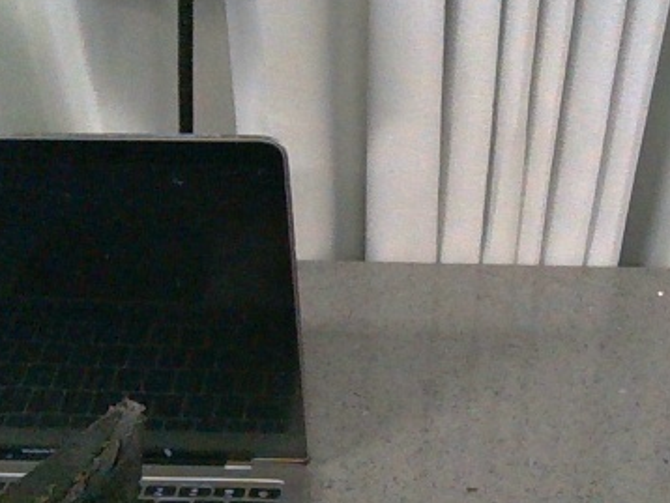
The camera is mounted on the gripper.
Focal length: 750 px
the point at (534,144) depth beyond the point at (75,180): 24.9 cm
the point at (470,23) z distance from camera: 50.7 cm
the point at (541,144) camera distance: 55.8 cm
